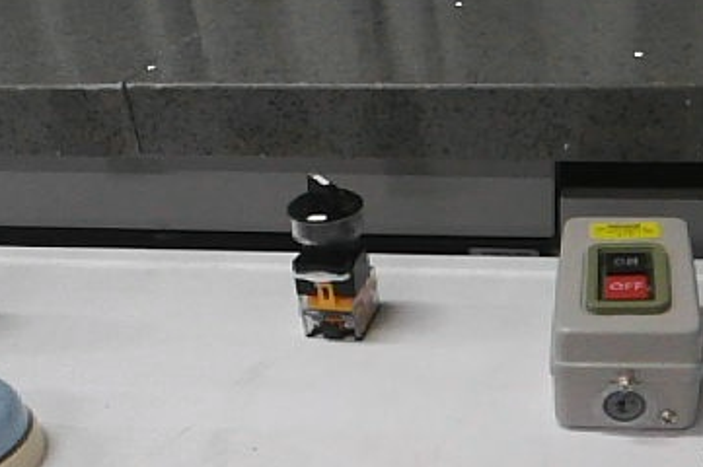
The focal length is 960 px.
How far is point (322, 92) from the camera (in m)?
0.480
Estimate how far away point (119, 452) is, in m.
0.399
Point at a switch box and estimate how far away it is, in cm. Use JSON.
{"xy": [626, 329], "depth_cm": 36.2}
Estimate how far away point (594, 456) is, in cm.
37.9
